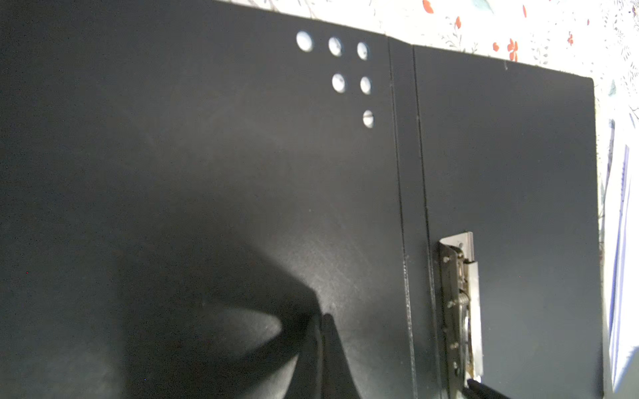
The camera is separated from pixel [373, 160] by 10.7 centimeters.
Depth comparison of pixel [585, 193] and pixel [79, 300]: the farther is pixel [585, 193].
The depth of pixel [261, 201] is 8.5 centimeters.
